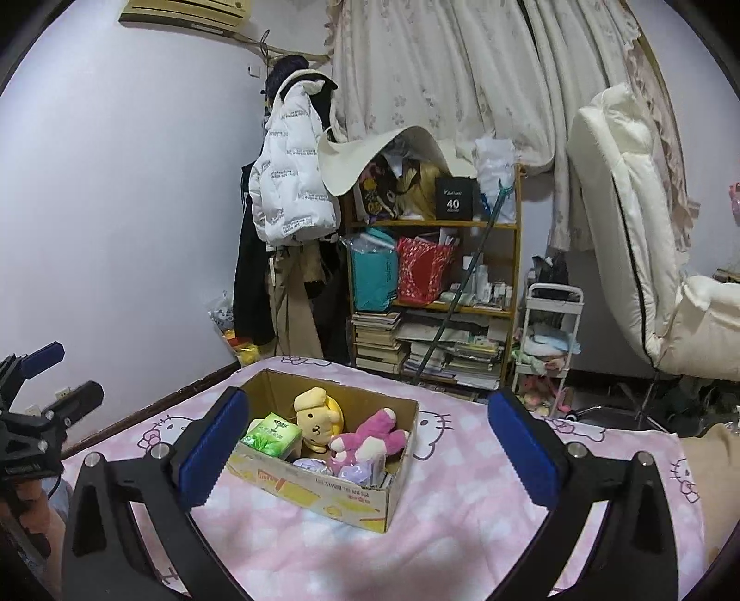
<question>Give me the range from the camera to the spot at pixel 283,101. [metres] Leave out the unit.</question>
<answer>0.959</answer>
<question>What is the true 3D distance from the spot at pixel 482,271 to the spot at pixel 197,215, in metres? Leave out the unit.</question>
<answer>1.280</answer>
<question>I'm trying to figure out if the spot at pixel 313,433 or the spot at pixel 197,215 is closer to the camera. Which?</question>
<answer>spot at pixel 313,433</answer>
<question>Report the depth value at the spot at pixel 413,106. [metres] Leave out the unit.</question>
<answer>1.125</answer>
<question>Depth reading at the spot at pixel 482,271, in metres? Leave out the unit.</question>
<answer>1.069</answer>
